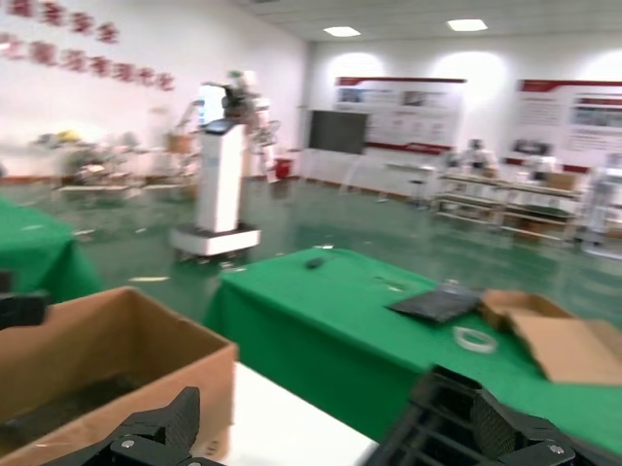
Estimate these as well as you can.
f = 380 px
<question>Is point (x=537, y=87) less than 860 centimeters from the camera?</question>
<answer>yes</answer>
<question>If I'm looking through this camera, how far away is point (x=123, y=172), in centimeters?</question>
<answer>Around 539.6 centimeters.</answer>
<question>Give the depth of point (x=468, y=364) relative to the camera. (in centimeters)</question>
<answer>I'd say 82.5 centimeters.</answer>
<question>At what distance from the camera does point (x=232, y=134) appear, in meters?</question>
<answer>It's 2.996 meters away.</answer>
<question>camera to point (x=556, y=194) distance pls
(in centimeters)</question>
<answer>Depth: 555.5 centimeters.</answer>
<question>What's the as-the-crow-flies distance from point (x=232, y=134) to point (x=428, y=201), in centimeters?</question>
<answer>Just about 468.8 centimeters.</answer>
